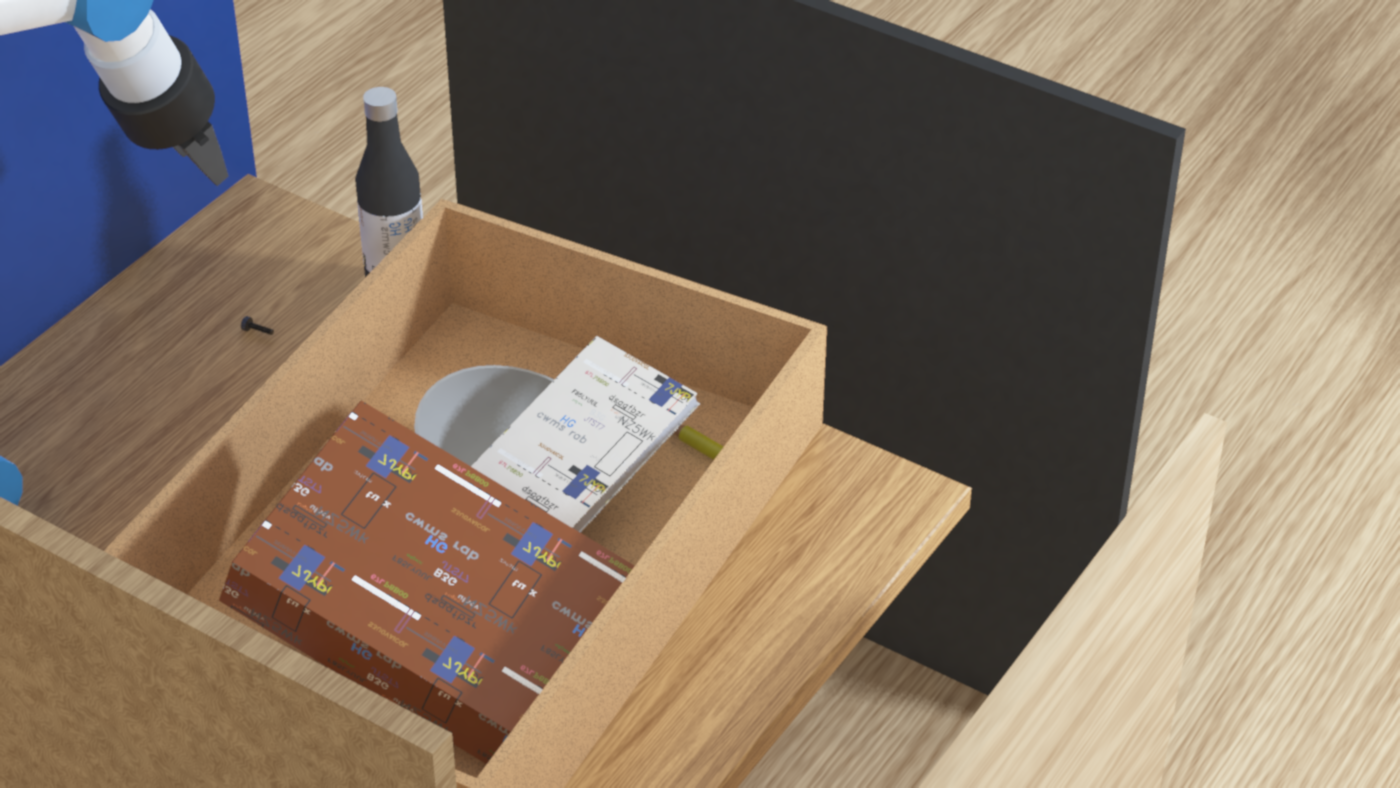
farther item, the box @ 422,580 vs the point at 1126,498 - the point at 1126,498
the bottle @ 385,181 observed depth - 249 cm
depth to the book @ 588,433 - 234 cm
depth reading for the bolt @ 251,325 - 256 cm
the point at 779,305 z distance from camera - 296 cm
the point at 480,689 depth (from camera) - 213 cm
